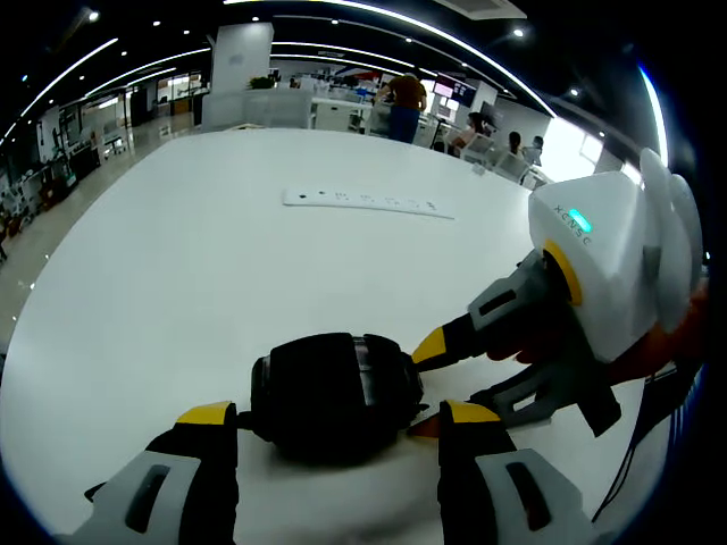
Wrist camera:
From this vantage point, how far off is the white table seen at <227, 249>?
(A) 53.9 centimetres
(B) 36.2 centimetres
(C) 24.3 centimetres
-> C
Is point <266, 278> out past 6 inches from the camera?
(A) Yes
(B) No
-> A
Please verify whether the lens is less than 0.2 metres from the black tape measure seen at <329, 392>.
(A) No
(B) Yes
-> B
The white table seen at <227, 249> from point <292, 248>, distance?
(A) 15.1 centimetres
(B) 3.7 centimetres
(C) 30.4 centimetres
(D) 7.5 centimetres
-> D
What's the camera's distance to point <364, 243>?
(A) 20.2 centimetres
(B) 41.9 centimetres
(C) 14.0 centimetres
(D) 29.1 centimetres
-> D
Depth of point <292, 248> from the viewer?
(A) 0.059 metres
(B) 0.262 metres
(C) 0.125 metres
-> B
